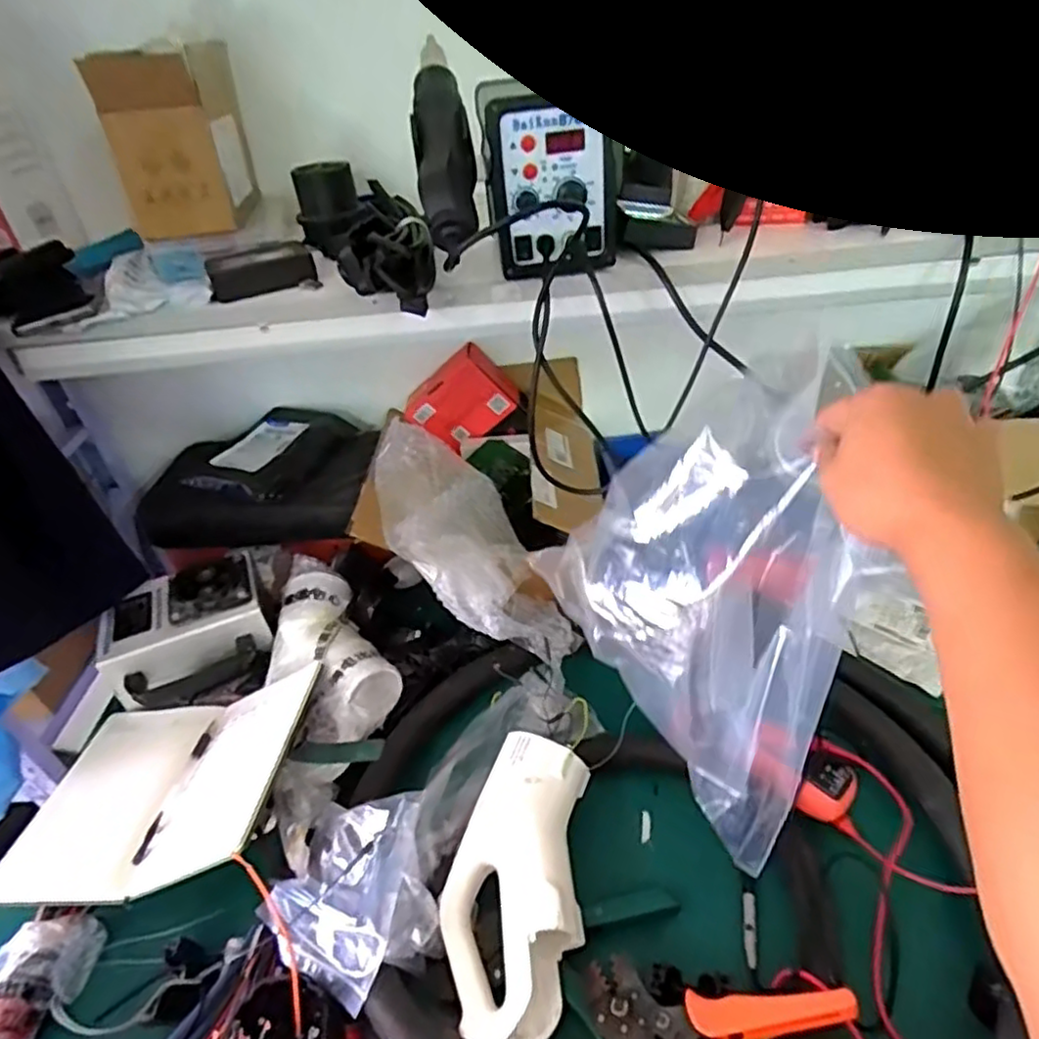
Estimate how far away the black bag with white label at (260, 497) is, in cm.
92.4
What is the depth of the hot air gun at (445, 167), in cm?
55.5
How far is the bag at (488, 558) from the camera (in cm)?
78.5
